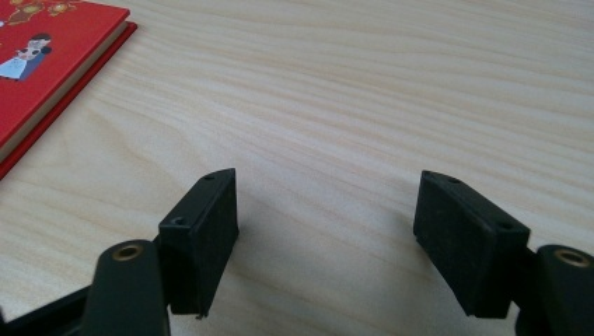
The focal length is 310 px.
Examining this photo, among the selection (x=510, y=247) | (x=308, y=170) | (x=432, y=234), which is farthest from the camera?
(x=308, y=170)

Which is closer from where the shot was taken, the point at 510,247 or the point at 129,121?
the point at 510,247

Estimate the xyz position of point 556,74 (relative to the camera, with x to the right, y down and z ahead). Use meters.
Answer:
(0.125, -0.045, 0.145)

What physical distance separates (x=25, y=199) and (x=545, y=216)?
0.620 ft

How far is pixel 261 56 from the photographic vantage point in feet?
0.501

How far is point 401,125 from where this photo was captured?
130 mm

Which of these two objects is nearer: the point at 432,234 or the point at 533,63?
the point at 432,234

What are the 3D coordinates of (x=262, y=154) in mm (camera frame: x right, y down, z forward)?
(-14, -5, 122)

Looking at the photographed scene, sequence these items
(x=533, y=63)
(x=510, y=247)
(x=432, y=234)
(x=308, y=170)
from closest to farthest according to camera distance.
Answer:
(x=510, y=247)
(x=432, y=234)
(x=308, y=170)
(x=533, y=63)

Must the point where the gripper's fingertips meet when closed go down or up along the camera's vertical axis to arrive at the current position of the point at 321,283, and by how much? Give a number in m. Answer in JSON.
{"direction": "down", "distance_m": 0.030}

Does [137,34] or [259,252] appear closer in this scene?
[259,252]

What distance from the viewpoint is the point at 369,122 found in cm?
13.1

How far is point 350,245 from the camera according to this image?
0.103 m

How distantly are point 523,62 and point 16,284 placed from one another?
227 millimetres

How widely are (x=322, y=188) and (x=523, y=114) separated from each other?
97mm

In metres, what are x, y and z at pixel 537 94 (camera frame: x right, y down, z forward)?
(0.111, -0.034, 0.139)

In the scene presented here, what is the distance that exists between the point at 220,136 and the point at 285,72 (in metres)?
0.047

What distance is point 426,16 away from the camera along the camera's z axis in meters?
0.170

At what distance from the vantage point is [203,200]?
65 millimetres

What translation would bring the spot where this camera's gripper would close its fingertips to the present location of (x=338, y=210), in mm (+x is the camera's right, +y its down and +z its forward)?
(6, 9, -3)

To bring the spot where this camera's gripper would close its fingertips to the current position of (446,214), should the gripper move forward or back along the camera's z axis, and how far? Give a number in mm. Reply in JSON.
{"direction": "back", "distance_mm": 35}

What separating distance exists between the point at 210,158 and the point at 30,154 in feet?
0.242

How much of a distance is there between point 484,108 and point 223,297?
132 mm

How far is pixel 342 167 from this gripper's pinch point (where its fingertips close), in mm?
13

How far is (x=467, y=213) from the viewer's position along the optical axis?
0.069 metres

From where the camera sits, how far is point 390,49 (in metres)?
0.155

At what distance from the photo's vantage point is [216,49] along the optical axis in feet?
0.510
